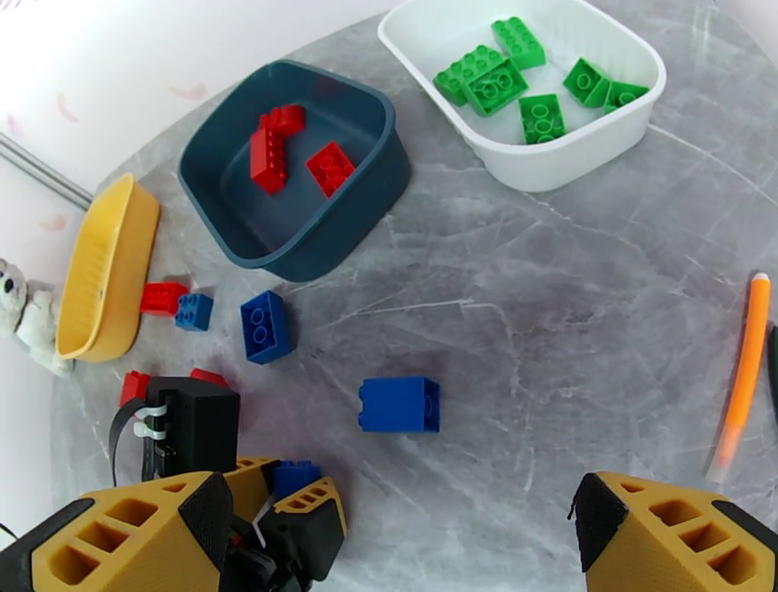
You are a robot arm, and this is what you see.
Query: Starting at the middle of the photo, does the path to the white tray at (545, 170) head away from or towards the left border? Format: JSON
Result: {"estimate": "away from"}
Query: Would someone be mistaken to describe the loose blue lego at (399, 404) as bigger than the teal tray at (321, 248)? Format: JSON
Result: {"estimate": "yes"}
Query: Which side edge, left or right, could the white tray at (545, 170) reach only after the longer sideways trip? Format: JSON
Result: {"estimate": "left"}
Query: Would the gripper need to open less wide for the loose blue lego at (399, 404) than for the teal tray at (321, 248)? Format: JSON
Result: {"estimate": "yes"}
